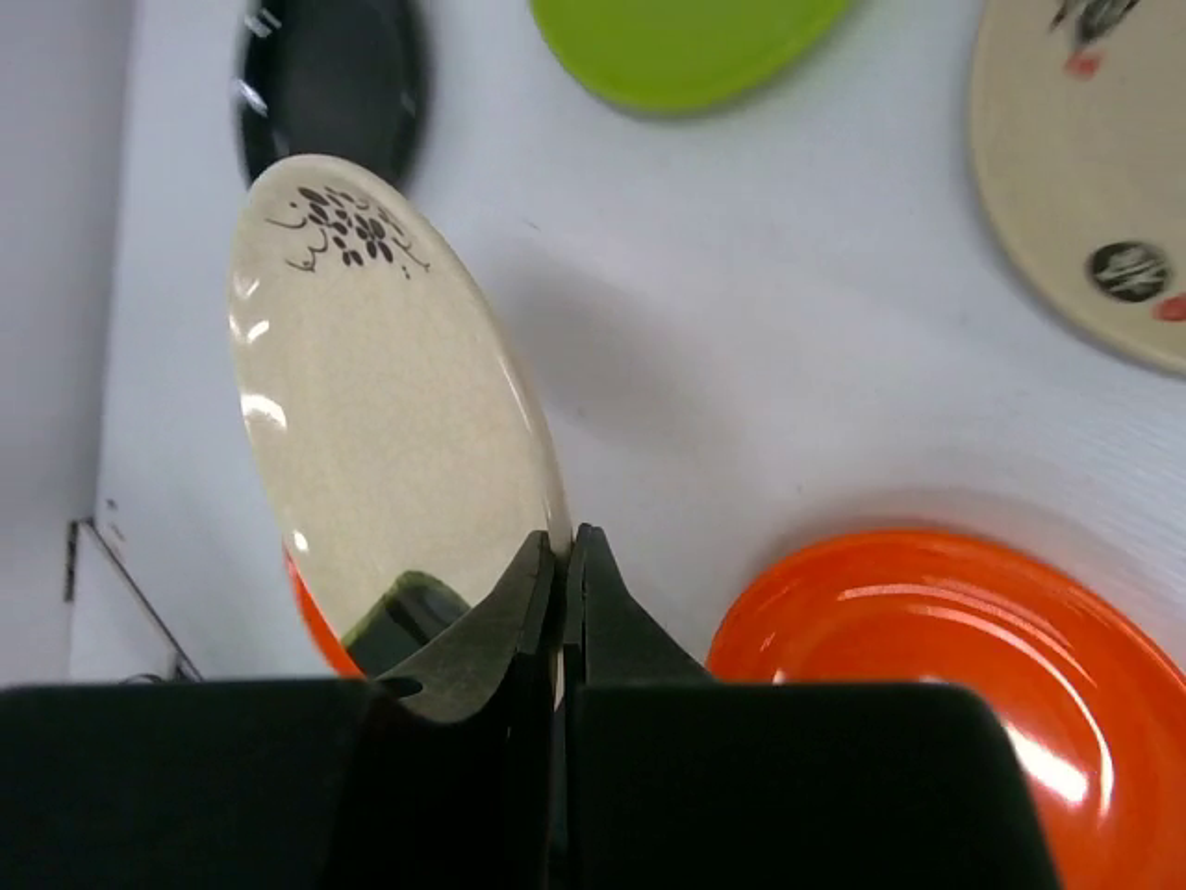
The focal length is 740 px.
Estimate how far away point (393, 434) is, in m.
0.189
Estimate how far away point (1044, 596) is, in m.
0.195
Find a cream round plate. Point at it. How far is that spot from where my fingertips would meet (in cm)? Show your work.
Where the fingertips would meet: pixel (570, 545), depth ≈ 14.9 cm
Cream round plate: pixel (380, 408), depth ≈ 18.9 cm
Ahead = object depth - fingertip depth = 18.9 - 14.9 = 4.0 cm
Right of the fingertips ≈ -5.0 cm
Down from the fingertips ≈ -3.0 cm
Total distance = √(ahead² + right² + down²) = √(4.0² + (-5.0)² + (-3.0)²) = 7.1 cm
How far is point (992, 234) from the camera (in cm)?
20.5
